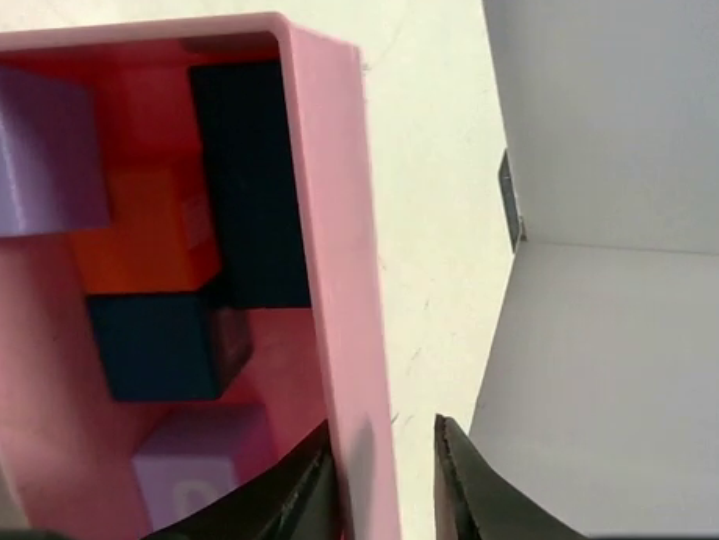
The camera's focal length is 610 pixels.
- Moving the center of a region of interest from the purple block seen at (10, 147) over to the dark blue block seen at (158, 346), is the horizontal move to the left or right?
= right
- To wedge a folded napkin into the gap between the purple block seen at (10, 147) and the dark blue block seen at (158, 346), which side of the purple block seen at (10, 147) should it go against, from the camera's view: left or right?
= right
